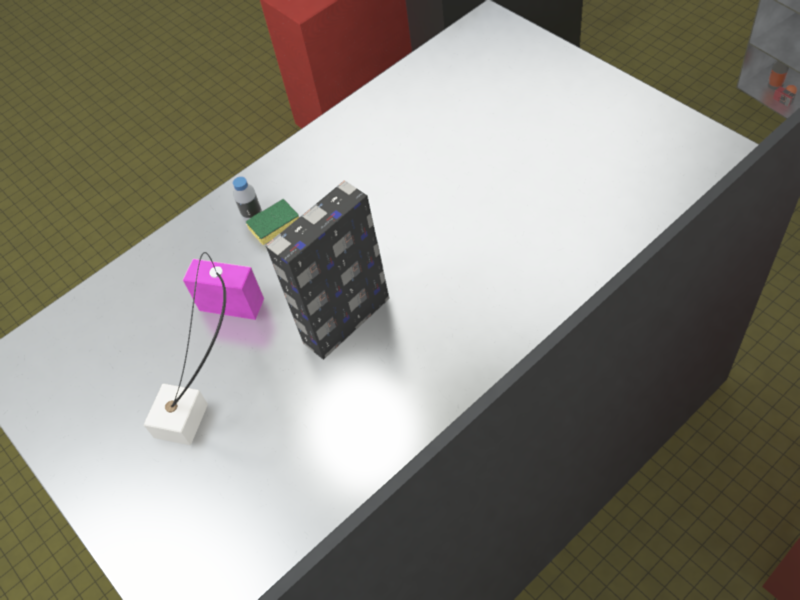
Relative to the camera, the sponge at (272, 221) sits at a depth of 6.0 ft.
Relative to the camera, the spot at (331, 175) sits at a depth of 6.3 ft.
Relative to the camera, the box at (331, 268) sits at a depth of 4.9 ft.
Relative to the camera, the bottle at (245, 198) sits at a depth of 5.9 ft.
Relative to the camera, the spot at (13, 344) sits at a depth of 5.7 ft.
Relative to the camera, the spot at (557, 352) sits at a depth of 4.5 ft.
